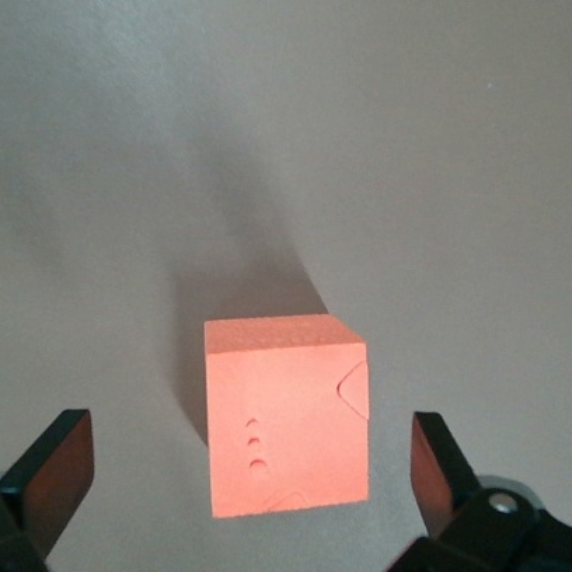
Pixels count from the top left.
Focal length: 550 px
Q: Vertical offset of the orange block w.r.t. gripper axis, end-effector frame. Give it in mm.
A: 9 millimeters up
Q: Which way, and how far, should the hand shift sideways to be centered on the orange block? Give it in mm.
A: 10 millimeters to the right
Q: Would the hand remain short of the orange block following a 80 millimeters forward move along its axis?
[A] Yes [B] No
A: B
